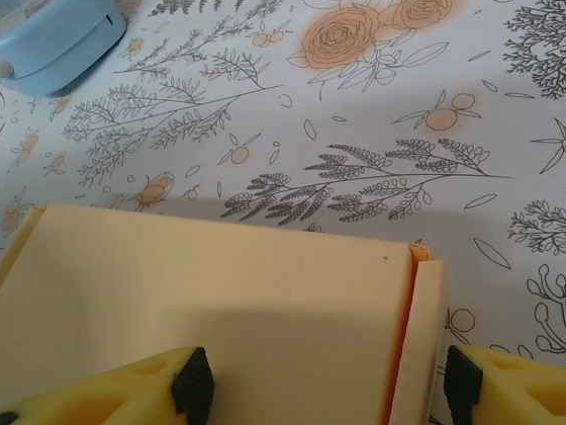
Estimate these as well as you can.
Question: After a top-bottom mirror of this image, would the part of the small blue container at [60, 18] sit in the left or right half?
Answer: left

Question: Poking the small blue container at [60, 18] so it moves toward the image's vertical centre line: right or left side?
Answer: left

